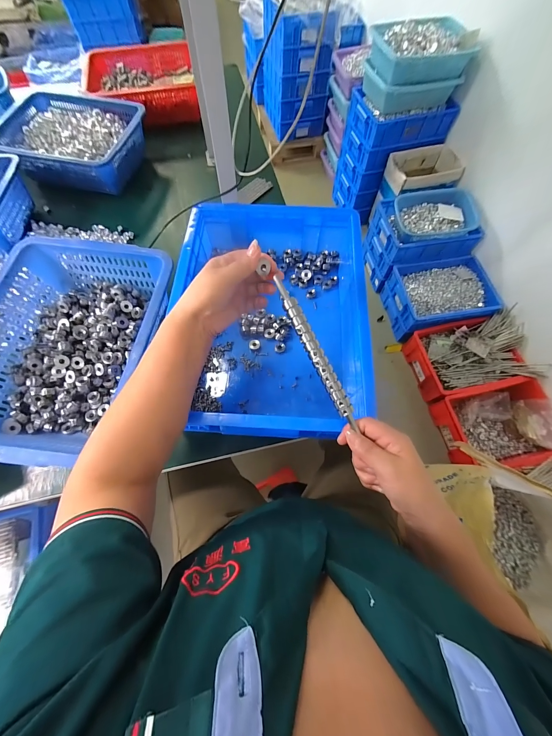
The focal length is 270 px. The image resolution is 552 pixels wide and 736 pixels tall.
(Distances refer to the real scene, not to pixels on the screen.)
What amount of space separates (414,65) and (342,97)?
43.2cm

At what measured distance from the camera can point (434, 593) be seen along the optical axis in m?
0.225

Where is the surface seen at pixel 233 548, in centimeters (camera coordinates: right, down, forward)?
(-4.0, 17.0, 25.4)

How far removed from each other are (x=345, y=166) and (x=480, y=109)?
2.130 ft

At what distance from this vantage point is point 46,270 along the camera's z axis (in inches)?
19.53

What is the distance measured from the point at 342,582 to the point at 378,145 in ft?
5.722

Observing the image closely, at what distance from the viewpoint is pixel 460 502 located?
0.637 meters

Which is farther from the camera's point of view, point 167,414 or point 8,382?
point 8,382

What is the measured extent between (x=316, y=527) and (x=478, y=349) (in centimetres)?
131.8

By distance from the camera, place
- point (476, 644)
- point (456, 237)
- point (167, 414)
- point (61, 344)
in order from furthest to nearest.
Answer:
point (456, 237), point (61, 344), point (167, 414), point (476, 644)

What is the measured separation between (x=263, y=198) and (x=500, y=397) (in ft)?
4.243

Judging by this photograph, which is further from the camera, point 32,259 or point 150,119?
point 150,119

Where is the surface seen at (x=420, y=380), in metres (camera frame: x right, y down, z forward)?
(0.667, 0.058, 1.277)

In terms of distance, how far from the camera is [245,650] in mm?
154

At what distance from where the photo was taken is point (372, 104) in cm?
130.1

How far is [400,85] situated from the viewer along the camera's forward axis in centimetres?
119.5

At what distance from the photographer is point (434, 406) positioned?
118.9 centimetres

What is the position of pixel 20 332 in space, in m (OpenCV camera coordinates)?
(-0.439, -0.060, 0.463)

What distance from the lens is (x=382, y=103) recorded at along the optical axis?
1.242 m

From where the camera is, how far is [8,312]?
448mm

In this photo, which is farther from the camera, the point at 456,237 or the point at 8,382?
the point at 456,237

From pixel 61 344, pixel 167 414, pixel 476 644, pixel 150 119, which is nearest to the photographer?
pixel 476 644

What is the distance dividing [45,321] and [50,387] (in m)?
0.123
